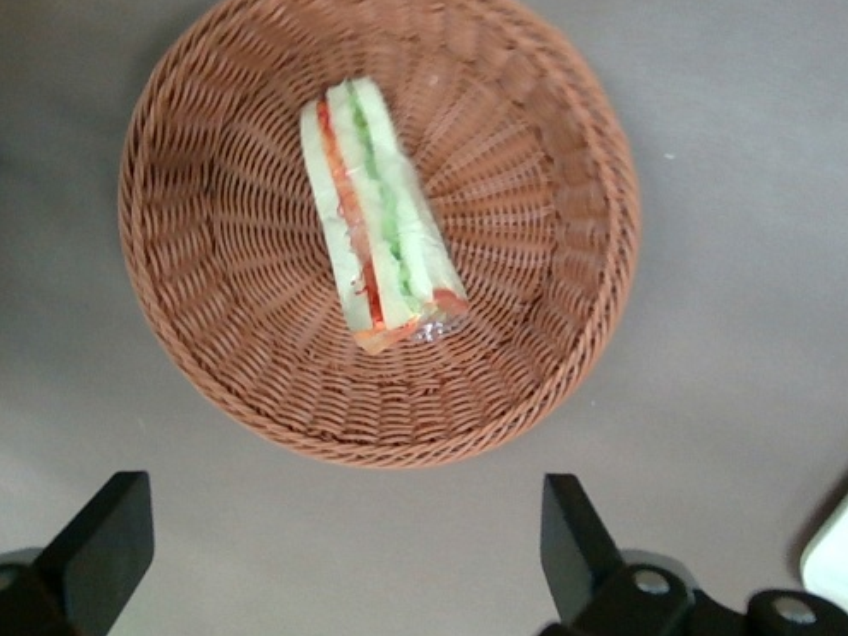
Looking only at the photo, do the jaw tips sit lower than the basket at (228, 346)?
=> Yes.
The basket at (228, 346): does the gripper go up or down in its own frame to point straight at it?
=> It's down in the gripper's frame.
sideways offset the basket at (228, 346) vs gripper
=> Around 9.8 cm to the left.
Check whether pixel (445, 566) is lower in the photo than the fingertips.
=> Yes.
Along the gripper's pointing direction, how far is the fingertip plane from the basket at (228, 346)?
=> 26.1 cm or so.
